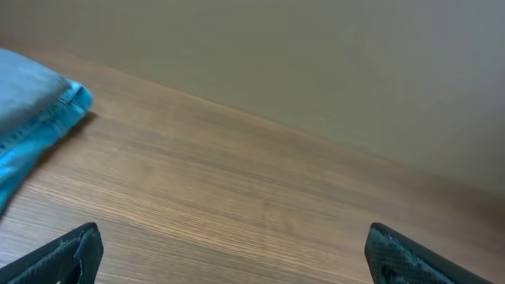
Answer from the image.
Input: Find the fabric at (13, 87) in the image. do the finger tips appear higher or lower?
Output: Lower
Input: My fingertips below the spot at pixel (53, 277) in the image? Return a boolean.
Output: False
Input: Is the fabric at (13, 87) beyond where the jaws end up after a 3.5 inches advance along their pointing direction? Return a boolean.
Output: True
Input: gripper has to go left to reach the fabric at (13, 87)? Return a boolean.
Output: True
